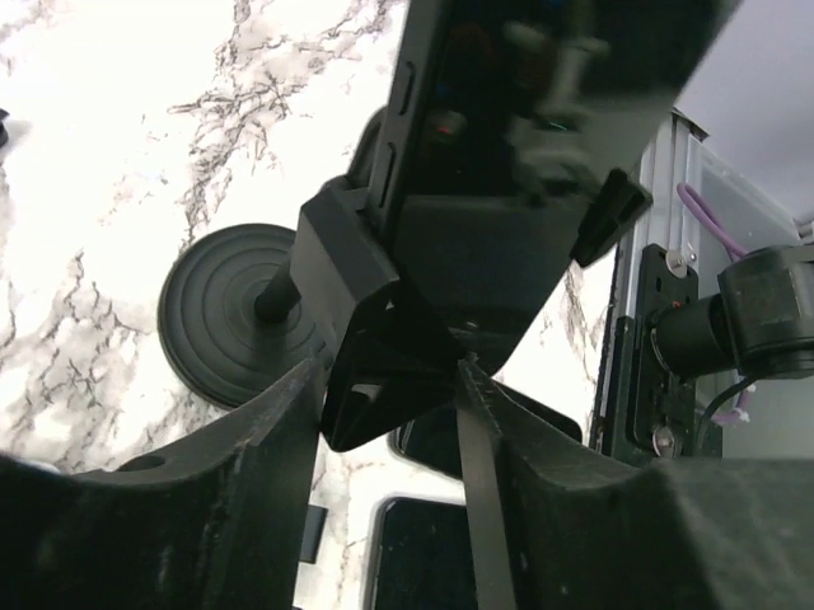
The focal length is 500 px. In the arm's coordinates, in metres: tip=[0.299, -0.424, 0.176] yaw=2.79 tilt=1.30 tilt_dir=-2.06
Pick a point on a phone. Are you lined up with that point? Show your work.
Phone: pixel (536, 115)
Going straight down, the gripper lands at: (389, 373)
Offset right in the picture ≈ 0.001 m
Offset up in the picture ≈ 0.037 m
Picture right, in the arm's axes = (cos(yaw), sin(yaw)) = (cos(2.79), sin(2.79)) = (-0.939, 0.344)
Picture up, in the arm's axes = (-sin(yaw), cos(yaw)) = (-0.344, -0.939)
Move = offset right · picture right + offset up · picture up = 0.001 · (-0.939, 0.344) + 0.037 · (-0.344, -0.939) = (-0.014, -0.034) m
Target = tip + move = (0.299, -0.424) + (-0.014, -0.034) = (0.285, -0.458) m
Distance to move = √((-0.014)² + (-0.034)²) = 0.037 m
Lined up (within 0.02 m)? 0.037 ≥ 0.02, so no
